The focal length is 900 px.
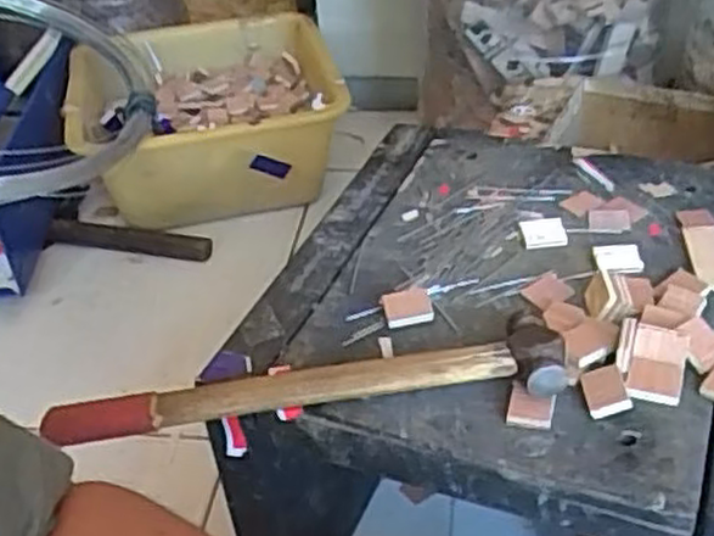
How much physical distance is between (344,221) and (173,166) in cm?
34.5

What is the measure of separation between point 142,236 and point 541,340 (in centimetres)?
55.7

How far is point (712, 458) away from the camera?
38.1cm

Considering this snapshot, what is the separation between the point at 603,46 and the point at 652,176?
24.8cm

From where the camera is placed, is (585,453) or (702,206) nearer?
(585,453)

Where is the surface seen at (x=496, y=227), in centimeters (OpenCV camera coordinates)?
(8.2, -2.4, 52.5)

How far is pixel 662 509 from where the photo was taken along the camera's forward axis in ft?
1.20

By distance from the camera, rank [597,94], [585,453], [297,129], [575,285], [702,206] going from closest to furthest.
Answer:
[585,453] → [575,285] → [702,206] → [597,94] → [297,129]

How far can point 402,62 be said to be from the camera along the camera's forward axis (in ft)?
3.35

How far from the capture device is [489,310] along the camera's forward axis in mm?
472

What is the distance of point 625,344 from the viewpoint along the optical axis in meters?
0.42

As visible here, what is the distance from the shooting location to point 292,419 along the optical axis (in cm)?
42.5

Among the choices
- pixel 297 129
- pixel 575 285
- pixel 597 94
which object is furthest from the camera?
pixel 297 129

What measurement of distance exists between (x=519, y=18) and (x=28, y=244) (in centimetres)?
52.0

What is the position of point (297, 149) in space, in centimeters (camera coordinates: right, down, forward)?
(-5.7, -11.4, 86.1)

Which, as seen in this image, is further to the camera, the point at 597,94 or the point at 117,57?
the point at 117,57

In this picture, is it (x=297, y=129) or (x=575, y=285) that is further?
(x=297, y=129)

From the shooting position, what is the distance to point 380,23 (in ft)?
3.25

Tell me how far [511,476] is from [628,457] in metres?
0.05

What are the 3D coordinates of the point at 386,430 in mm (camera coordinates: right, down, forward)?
(13, 75, 412)

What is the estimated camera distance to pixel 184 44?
1.01 metres

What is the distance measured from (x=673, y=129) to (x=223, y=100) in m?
0.44

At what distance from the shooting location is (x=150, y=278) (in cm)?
85.9
